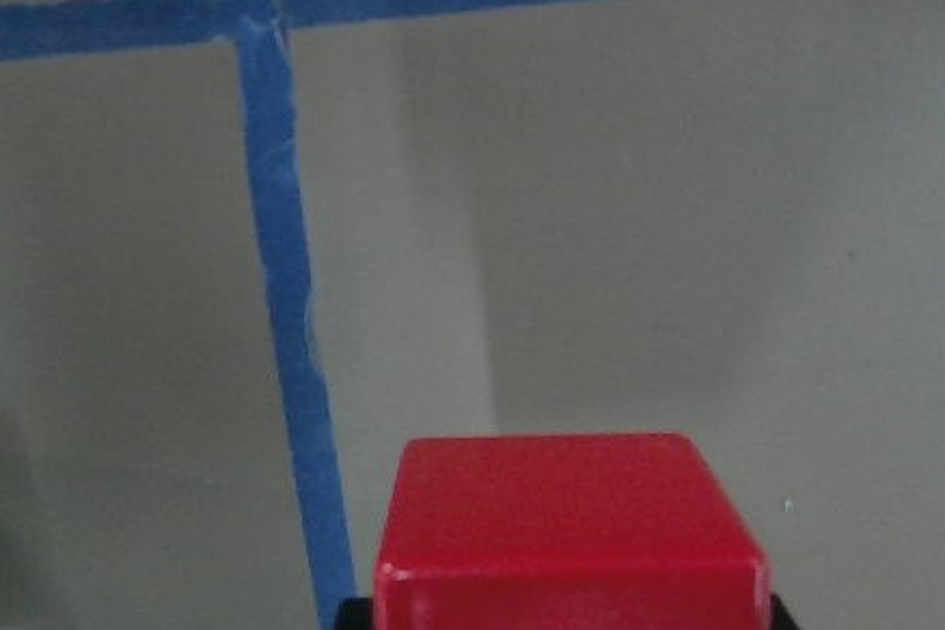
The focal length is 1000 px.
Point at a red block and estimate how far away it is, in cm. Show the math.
Position in the image: (574, 583)
Opposite edges: (376, 620), (769, 620)
Apparent size = 769 - 376 = 393 px
Physical size ~ 5.1 cm
Distance from the camera = focal length * physical size / apparent size = 1000 * 5.1 / 393 = 13.0 cm
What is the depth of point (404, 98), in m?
0.20
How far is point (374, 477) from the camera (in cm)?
22.4
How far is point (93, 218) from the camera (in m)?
0.20
